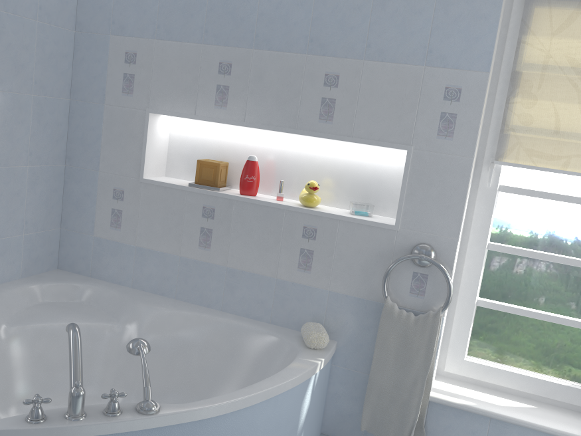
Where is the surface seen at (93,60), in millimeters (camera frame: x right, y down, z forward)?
(-967, -773, 2901)

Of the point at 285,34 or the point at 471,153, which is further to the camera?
the point at 285,34

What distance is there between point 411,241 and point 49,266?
6.09ft

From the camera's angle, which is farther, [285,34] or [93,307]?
[93,307]

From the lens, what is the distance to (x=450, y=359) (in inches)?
104

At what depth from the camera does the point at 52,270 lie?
10.1 feet

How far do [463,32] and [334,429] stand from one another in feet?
5.86

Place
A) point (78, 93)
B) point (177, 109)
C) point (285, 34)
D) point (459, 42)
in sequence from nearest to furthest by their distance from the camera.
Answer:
1. point (459, 42)
2. point (285, 34)
3. point (177, 109)
4. point (78, 93)

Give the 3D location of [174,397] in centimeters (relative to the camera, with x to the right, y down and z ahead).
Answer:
(-52, 80, 264)

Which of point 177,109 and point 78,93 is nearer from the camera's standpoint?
point 177,109

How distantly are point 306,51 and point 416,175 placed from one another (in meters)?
0.71

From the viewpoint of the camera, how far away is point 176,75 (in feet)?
9.04

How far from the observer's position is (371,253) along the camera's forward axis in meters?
2.53

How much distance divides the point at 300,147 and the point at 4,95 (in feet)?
4.37

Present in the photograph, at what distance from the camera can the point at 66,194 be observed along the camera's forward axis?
9.99 feet

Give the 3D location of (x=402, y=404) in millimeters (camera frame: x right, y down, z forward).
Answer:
(472, 783, 2472)

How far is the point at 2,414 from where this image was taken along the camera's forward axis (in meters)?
2.40

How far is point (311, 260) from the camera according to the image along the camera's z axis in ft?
8.60

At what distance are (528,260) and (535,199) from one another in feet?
0.85

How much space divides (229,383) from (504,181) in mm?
1490

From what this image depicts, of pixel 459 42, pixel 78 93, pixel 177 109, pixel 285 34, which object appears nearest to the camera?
pixel 459 42

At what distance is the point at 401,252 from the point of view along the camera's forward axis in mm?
2481

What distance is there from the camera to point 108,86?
9.47 ft
